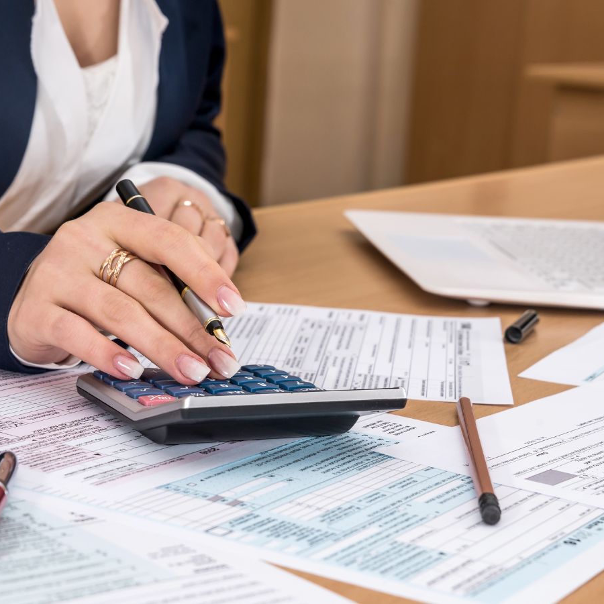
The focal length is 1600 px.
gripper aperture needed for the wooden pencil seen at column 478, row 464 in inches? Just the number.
0.3
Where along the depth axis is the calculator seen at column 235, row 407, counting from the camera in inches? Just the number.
30.8
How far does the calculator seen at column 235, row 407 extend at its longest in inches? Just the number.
6.4
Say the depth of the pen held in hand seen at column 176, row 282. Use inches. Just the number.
35.2
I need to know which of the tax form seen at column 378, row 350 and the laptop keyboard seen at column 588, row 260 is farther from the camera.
laptop keyboard
